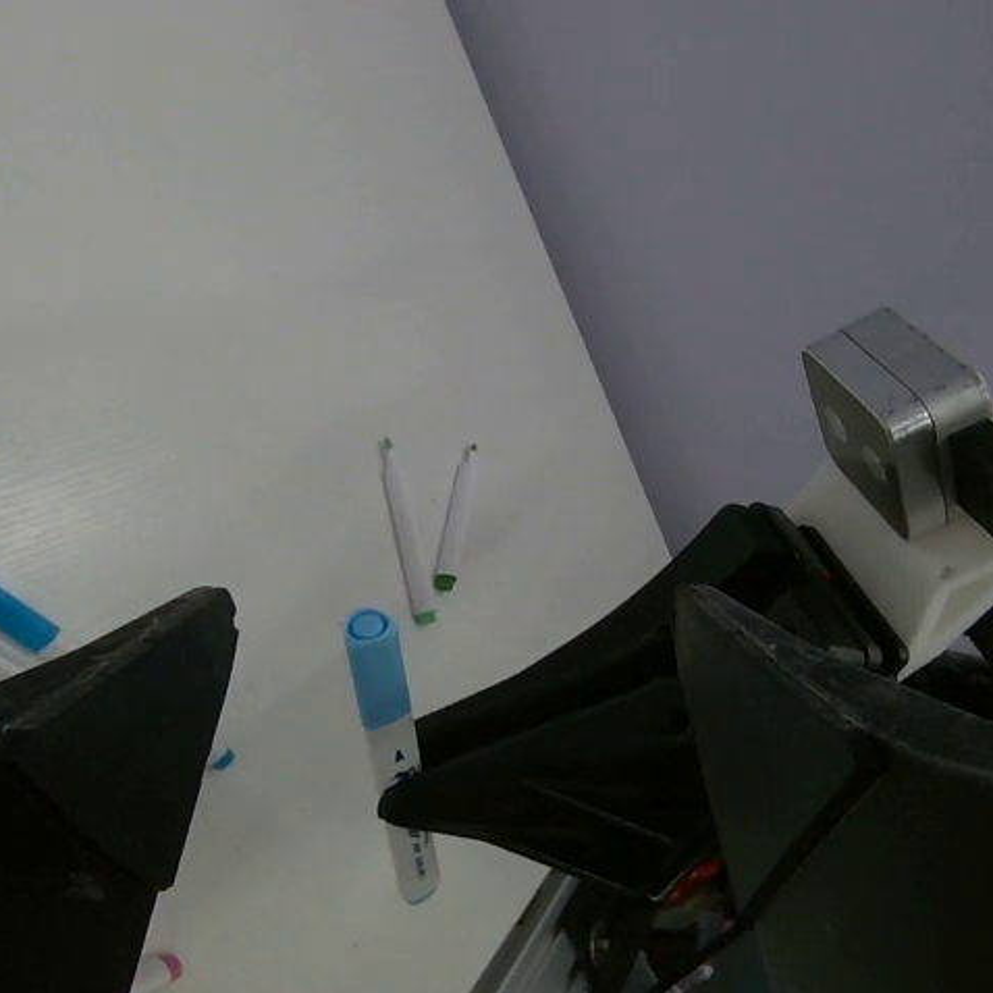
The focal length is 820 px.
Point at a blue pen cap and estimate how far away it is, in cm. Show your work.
Location: (374, 649)
Edges: (353, 672), (401, 662)
Size in pixels = √((401 − 353)² + (672 − 662)²) = 49 px
Physical size ≈ 1.1 cm
Distance from the camera = focal length × physical size / size in pixels = 820 × 1.1 / 49 = 18.4 cm
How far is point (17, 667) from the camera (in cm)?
29.3
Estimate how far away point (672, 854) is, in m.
0.220
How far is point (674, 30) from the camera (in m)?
0.658
